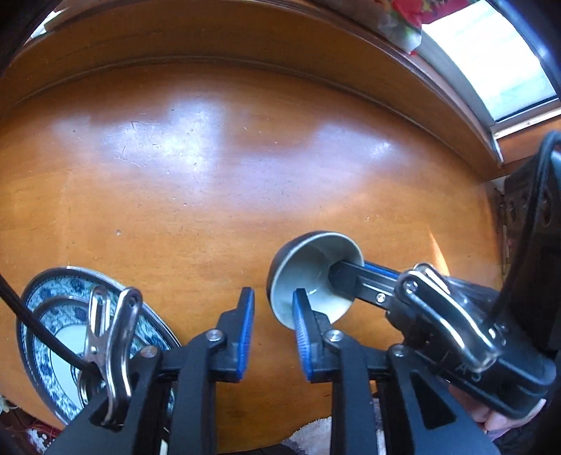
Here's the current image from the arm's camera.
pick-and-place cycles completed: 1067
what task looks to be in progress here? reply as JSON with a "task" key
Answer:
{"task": "moving tableware with two grippers"}
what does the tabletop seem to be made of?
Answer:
varnished wood
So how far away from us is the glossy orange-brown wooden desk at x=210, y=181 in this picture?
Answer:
around 13.7 centimeters
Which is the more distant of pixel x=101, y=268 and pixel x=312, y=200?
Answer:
pixel x=312, y=200
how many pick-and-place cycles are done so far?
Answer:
1067 pick-and-place cycles have been completed.
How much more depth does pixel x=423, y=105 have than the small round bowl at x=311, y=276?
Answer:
around 5.1 centimeters
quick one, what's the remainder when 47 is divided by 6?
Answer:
The remainder is 5.
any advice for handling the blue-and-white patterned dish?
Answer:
Grip it gently by the rim and set it down softly so it doesn't chip.
